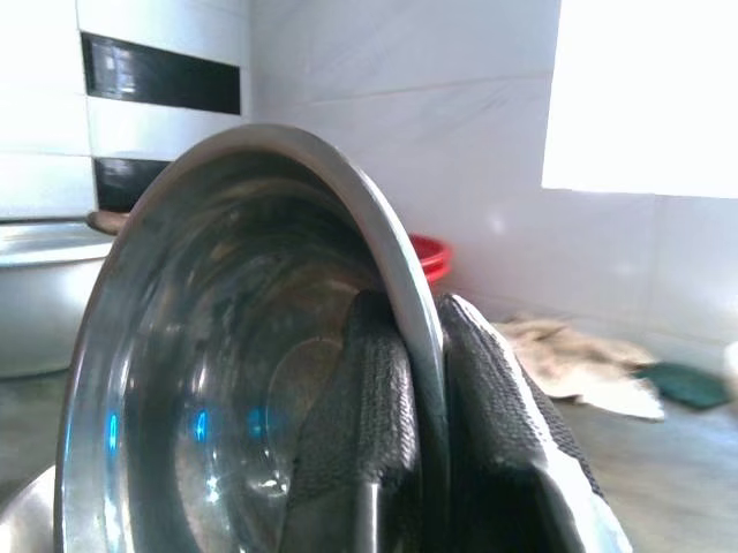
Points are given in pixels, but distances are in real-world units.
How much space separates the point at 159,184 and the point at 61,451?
94 millimetres

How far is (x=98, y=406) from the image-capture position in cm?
15.8

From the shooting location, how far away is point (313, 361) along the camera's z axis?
0.472ft

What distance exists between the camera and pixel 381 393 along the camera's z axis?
0.06m

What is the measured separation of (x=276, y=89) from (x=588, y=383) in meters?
0.76

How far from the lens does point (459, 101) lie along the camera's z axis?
65.5 cm

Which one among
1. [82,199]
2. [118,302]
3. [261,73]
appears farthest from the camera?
[261,73]

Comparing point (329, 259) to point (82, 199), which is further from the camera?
point (82, 199)

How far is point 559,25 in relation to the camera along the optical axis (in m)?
0.56

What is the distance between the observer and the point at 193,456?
6.28 inches

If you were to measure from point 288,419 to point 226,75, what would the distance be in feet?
3.00

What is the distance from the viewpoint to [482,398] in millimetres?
64

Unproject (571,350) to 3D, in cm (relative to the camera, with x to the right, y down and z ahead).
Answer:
(22.7, 9.1, 53.0)

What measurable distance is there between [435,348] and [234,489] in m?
0.11

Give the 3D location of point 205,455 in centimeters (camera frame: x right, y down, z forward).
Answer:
(-5.6, 6.3, 15.9)

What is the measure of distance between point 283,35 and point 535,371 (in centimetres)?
75.8

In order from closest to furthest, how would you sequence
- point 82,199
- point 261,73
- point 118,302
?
point 118,302, point 82,199, point 261,73

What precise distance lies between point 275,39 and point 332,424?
97.2cm

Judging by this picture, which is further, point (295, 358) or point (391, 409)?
point (295, 358)

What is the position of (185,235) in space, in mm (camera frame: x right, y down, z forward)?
(-59, -11, 149)

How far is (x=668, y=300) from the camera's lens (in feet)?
1.68

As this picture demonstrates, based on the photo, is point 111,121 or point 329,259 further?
point 111,121

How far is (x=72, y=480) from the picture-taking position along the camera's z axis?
149 mm
